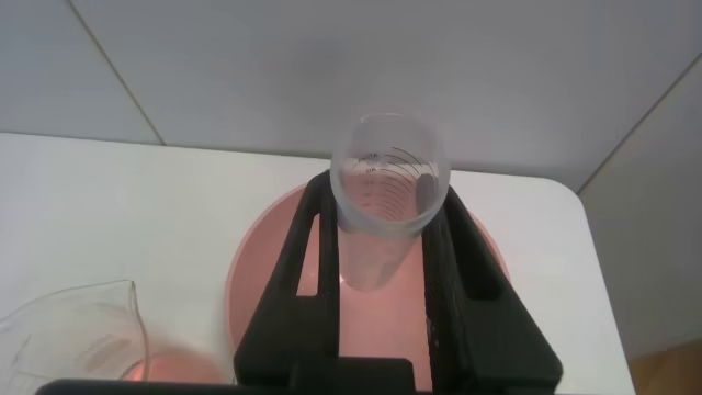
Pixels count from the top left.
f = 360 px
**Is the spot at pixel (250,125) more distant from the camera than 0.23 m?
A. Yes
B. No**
A

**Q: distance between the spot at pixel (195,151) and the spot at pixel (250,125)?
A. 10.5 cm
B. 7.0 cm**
B

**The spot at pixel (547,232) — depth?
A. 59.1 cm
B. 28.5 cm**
B

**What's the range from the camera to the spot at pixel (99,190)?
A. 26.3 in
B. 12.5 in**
B

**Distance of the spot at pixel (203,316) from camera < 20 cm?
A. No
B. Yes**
A

